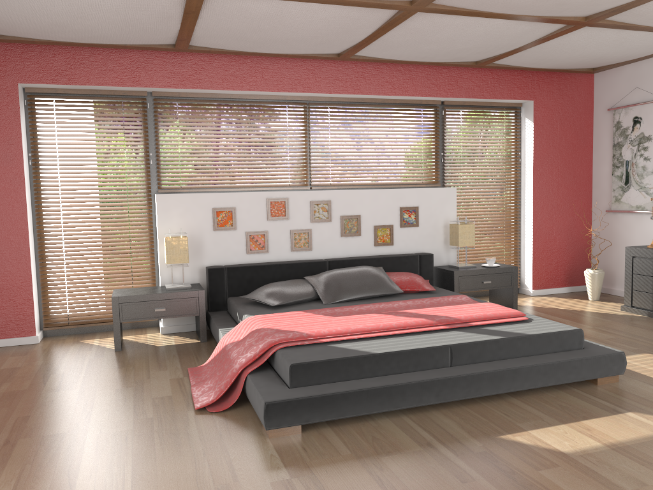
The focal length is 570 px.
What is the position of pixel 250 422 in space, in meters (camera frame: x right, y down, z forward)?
(-0.39, 0.91, 2.92)

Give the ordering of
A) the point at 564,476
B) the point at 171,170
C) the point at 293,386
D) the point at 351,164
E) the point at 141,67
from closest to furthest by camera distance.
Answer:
the point at 564,476
the point at 293,386
the point at 141,67
the point at 171,170
the point at 351,164

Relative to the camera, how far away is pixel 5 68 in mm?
4449

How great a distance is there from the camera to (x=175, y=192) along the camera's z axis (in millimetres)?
5126

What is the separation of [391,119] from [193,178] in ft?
6.79

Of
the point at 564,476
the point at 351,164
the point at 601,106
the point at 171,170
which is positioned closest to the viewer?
the point at 564,476

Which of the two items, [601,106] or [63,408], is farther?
[601,106]

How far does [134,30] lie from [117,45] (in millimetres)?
546

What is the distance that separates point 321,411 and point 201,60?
340cm

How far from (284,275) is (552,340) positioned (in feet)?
7.83

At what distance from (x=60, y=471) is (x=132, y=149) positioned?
320cm

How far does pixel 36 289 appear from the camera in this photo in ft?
15.7

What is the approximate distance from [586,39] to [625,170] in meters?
1.87

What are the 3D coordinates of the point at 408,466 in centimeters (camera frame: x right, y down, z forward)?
(35, 94, 240)

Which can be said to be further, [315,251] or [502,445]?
[315,251]

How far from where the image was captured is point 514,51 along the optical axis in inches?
195

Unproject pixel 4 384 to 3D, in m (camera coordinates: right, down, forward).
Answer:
(-2.06, 0.89, 3.63)

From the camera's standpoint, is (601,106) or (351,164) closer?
(351,164)

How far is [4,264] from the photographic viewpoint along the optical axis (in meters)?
4.55

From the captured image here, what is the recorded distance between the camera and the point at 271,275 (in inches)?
195

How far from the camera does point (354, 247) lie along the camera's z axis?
538cm

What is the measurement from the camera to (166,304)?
14.6 ft

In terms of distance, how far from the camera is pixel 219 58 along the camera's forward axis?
4.96 meters
